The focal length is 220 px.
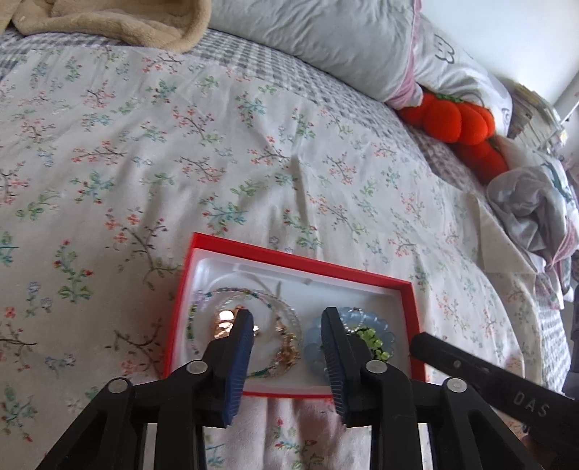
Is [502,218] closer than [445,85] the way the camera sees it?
Yes

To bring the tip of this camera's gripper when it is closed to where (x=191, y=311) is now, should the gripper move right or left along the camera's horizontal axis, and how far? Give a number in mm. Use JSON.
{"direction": "left", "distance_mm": 61}

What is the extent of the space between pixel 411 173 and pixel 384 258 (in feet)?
0.760

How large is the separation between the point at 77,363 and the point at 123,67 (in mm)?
391

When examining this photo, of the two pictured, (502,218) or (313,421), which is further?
(502,218)

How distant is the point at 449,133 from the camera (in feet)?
2.060

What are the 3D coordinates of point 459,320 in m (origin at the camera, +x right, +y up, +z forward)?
(0.239, -0.109, 0.304)

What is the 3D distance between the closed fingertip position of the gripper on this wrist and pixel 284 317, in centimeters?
5.3

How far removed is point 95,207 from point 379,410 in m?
0.244

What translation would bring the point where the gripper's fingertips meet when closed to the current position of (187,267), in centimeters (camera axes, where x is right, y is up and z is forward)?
(-6.4, 2.0, 2.5)

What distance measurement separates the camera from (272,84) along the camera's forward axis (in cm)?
36.8

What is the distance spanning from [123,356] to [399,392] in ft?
0.551

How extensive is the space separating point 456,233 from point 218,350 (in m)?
0.520

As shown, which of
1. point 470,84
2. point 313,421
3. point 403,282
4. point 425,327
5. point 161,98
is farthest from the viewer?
point 470,84

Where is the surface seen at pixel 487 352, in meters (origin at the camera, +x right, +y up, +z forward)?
(0.295, -0.163, 0.287)

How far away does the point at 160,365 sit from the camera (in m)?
0.152

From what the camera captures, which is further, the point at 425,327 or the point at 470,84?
the point at 470,84

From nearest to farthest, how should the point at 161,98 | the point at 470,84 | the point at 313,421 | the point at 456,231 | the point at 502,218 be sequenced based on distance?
the point at 313,421
the point at 161,98
the point at 456,231
the point at 502,218
the point at 470,84

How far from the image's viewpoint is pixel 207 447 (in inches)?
5.24

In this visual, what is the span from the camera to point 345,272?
19.6 centimetres

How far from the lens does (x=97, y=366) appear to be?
0.128 metres

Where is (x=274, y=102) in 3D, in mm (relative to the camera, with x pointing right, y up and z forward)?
(-23, 212, 357)

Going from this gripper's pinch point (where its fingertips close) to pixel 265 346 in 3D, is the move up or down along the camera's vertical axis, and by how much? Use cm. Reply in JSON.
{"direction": "down", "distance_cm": 3.3}

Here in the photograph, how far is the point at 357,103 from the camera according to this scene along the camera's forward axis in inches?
20.11

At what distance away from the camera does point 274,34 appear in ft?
1.620

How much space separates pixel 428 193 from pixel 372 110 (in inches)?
9.32

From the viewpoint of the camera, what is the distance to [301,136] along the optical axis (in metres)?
0.375
